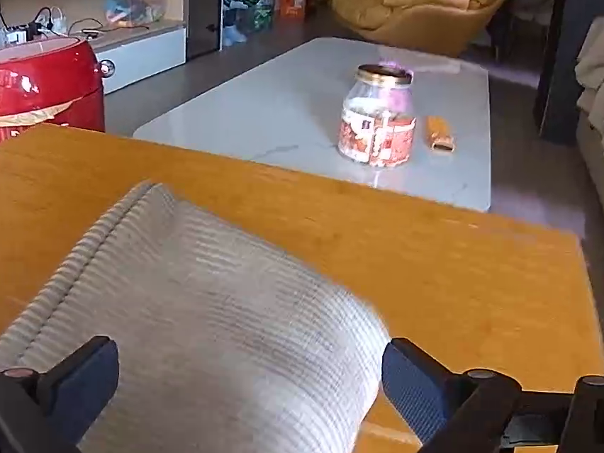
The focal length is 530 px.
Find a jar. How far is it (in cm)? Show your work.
Location: (377, 122)
Edge pixels: (343, 110), (415, 119)
Span in the image = sqrt((415 - 343)**2 + (119 - 110)**2) = 73 px
Real span ~ 11.4 cm
Distance = focal length * real span / span in the image = 530 * 11.4 / 73 = 82.8 cm
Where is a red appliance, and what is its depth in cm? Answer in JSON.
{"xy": [47, 81], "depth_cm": 79.2}
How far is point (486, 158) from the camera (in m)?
0.868
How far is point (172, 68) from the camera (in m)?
2.798
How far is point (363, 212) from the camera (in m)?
0.432
